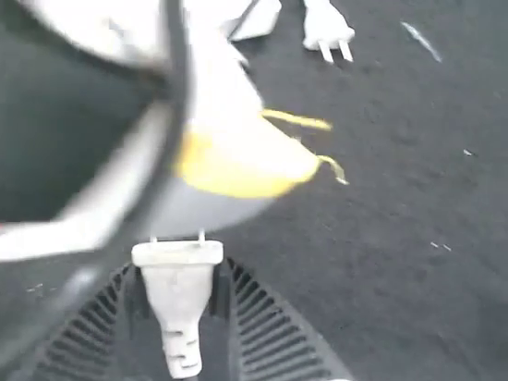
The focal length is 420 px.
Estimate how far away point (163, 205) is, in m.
0.07
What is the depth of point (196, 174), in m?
0.07
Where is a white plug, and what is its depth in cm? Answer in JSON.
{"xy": [328, 32], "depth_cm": 23.2}
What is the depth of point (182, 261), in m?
0.12
